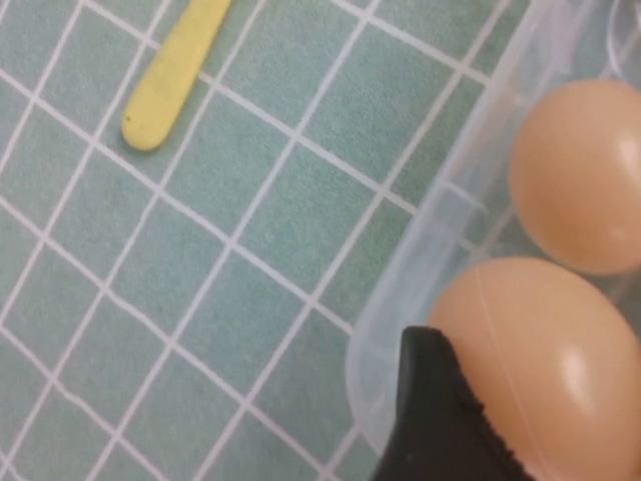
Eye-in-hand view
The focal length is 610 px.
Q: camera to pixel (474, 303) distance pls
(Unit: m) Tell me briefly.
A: About 0.137 metres.
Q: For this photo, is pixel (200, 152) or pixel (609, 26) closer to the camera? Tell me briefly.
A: Closer: pixel (609, 26)
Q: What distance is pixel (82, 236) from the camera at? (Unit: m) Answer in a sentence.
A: Its depth is about 0.251 metres.
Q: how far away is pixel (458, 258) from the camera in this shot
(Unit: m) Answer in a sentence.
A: Pixel (458, 258) sits about 0.194 metres away.
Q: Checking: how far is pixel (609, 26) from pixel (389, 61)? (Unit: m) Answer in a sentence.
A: They're about 0.066 metres apart.
